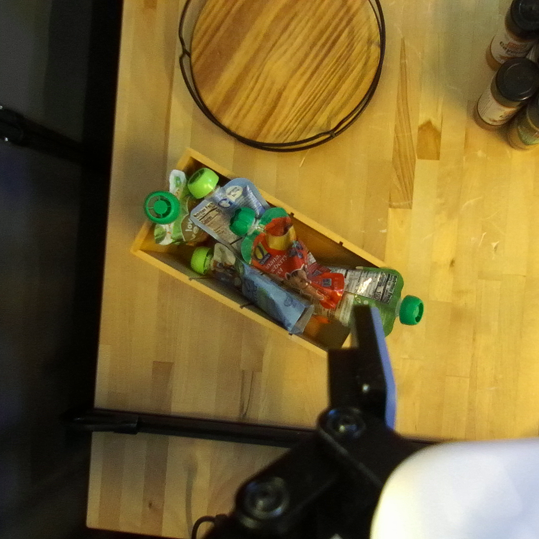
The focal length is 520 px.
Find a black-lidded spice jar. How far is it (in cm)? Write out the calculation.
Position in the image: (517, 79)
Edges: (492, 79), (520, 107)
Span in the image = sqrt((520 - 492)**2 + (107 - 79)**2) = 40 px
True span ~ 4.0 cm
Distance from the camera = focal length * true span / span in the image = 520 * 4.0 / 40 = 52.0 cm
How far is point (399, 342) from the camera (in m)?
0.644
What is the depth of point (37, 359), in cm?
78.4
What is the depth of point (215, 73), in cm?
63.5
